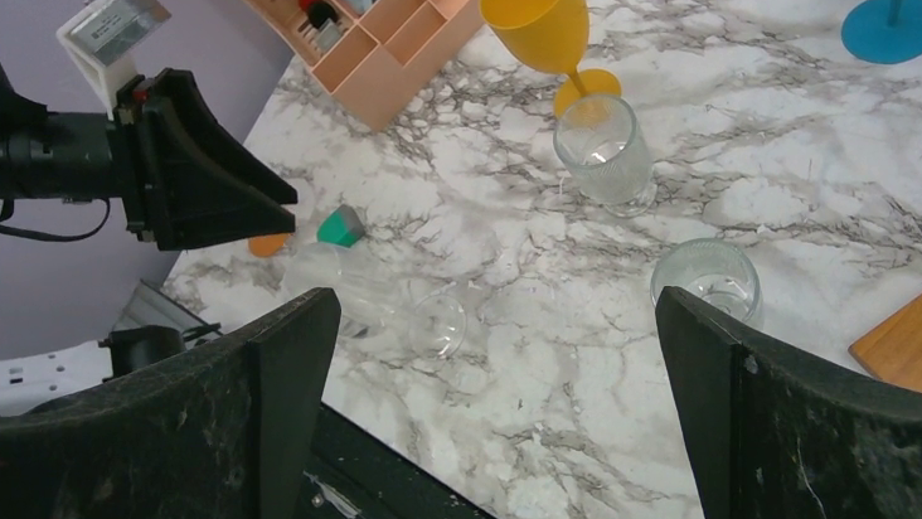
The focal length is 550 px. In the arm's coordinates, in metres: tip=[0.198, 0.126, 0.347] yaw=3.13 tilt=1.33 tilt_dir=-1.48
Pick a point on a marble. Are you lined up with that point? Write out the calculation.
Marble: at (858, 168)
Where the gripper would land, going straight down: (689, 419)
Error right in the picture ≈ 0.162 m
Error up in the picture ≈ 0.186 m
Picture right, in the arm's axes = (cos(yaw), sin(yaw)) = (cos(3.13), sin(3.13)) = (-1.000, 0.012)
Picture up, in the arm's axes = (-sin(yaw), cos(yaw)) = (-0.012, -1.000)
Move = error right × picture right + error up × picture up = 0.162 × (-1.000, 0.012) + 0.186 × (-0.012, -1.000) = (-0.164, -0.184) m
New position = tip + move = (0.198, 0.126) + (-0.164, -0.184) = (0.034, -0.058) m
Distance to move = √((-0.164)² + (-0.184)²) = 0.246 m
Lined up (within 0.02 m)? 0.246 ≥ 0.02, so no
